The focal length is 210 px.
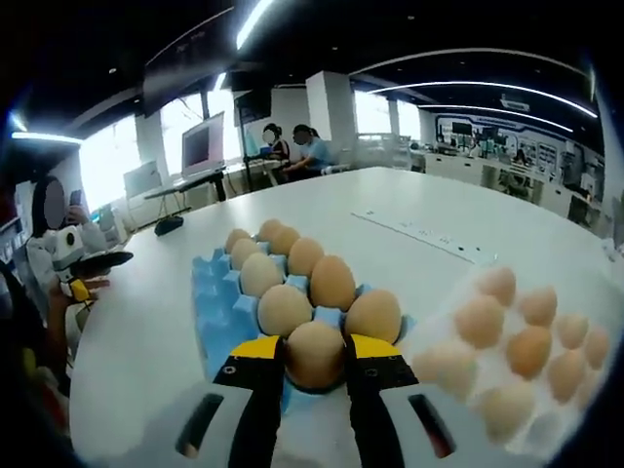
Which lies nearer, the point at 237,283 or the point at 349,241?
the point at 237,283

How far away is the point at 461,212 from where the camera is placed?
15.07 inches

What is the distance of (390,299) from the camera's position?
12.9cm

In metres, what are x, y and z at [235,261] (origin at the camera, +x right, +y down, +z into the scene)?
(-0.085, 0.022, 0.209)

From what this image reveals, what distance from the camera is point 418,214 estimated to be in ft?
1.286

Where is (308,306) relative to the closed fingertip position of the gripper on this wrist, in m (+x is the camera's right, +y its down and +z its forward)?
(-0.016, -0.009, 0.013)

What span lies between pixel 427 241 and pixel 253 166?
210.2cm

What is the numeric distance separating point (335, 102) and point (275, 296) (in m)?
4.641

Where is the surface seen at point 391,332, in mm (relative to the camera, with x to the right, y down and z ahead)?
(50, 60, 119)

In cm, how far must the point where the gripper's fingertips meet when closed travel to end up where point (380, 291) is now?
4.0

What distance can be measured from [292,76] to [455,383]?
197.60 inches

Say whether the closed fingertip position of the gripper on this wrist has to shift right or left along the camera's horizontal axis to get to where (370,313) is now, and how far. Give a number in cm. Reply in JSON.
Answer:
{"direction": "right", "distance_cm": 2.4}

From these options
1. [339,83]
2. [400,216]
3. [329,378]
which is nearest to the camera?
[329,378]

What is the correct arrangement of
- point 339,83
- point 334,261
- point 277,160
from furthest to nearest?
point 339,83, point 277,160, point 334,261

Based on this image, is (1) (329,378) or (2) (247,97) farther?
(2) (247,97)

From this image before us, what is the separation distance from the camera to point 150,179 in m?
3.029

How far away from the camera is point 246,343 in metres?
0.100

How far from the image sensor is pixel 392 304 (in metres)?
0.127

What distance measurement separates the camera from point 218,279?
0.204 metres

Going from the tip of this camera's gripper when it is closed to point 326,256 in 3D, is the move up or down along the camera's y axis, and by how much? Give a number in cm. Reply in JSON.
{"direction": "up", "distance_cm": 4.2}

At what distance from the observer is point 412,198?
19.14 inches

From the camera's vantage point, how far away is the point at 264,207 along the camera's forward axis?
53.3cm

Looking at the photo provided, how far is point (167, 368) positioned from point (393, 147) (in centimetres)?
213.5

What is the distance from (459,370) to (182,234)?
54.7 centimetres

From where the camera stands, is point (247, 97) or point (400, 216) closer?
point (400, 216)

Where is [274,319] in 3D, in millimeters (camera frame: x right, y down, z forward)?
(-27, 53, 130)

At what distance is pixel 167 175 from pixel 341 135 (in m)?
3.916
